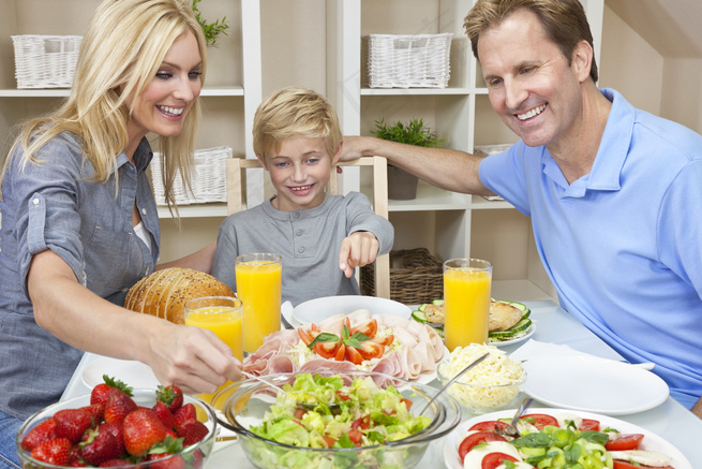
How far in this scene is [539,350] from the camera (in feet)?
4.07

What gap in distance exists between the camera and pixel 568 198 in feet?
5.01

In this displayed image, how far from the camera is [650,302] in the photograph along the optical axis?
1.44 meters

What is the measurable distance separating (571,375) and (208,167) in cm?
180

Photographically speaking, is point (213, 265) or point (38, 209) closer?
point (38, 209)

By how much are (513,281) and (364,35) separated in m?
1.41

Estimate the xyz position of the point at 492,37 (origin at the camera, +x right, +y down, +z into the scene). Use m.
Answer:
(0.31, -0.44, 1.49)

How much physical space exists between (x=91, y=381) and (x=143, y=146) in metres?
0.87

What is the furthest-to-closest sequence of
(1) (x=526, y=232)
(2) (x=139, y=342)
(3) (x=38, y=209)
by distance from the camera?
(1) (x=526, y=232) → (3) (x=38, y=209) → (2) (x=139, y=342)

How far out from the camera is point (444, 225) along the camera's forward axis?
3.05 metres

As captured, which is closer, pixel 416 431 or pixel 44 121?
pixel 416 431

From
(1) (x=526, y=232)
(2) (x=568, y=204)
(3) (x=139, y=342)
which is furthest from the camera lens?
(1) (x=526, y=232)

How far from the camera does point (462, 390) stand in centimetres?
99

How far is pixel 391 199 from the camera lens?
9.04 feet

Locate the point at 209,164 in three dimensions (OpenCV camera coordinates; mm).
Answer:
(-549, -270, 2606)

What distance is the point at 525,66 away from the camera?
4.85 feet

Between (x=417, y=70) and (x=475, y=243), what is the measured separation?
1029 millimetres

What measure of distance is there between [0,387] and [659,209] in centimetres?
138

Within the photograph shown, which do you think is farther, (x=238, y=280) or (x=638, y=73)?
(x=638, y=73)

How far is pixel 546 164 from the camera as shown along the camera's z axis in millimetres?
1609

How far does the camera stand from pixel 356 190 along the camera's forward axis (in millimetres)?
2672

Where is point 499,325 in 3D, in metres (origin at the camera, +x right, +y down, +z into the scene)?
(0.29, 0.18, 1.32)

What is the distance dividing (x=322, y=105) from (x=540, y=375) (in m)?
1.13
